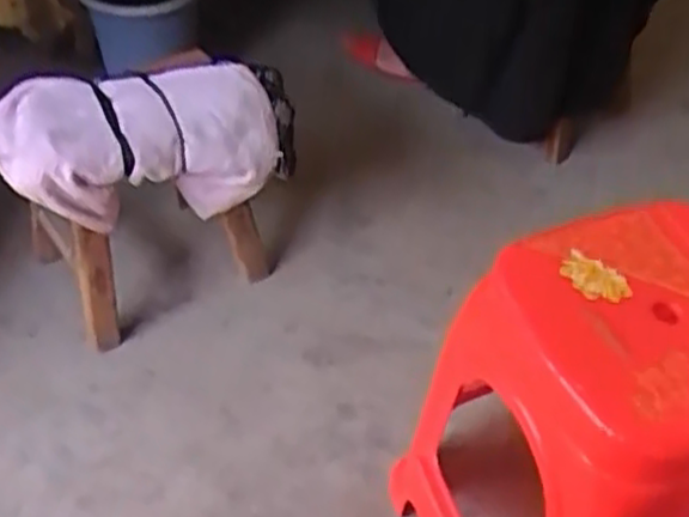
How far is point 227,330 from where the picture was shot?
144.5 cm

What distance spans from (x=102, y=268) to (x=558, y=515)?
2.573ft

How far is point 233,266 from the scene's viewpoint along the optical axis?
1.497 m

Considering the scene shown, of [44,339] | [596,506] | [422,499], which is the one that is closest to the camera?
[596,506]

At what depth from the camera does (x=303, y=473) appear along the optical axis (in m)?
1.276

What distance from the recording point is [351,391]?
134.8 cm

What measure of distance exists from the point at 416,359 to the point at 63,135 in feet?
2.015

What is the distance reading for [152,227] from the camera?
1.539 metres

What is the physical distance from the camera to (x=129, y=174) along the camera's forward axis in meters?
1.265

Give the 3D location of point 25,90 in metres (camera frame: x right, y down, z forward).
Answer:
(-0.474, -0.250, 1.308)

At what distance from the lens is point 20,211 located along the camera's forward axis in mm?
1625

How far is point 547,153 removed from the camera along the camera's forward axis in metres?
1.627

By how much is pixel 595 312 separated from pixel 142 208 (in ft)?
3.005

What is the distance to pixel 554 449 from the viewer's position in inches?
33.55

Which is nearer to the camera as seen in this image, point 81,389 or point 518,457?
point 518,457

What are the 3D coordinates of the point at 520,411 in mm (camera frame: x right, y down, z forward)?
(178, 154, 886)

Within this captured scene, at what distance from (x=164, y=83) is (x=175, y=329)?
40.5 cm

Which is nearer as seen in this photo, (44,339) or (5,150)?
(5,150)

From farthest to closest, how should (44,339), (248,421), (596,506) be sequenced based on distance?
(44,339) → (248,421) → (596,506)

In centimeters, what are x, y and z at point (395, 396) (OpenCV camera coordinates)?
(7.8, 21.1, 133.9)

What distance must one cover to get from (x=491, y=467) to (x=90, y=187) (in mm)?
680

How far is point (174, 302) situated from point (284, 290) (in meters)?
0.203

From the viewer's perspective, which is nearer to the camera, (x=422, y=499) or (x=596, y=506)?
(x=596, y=506)
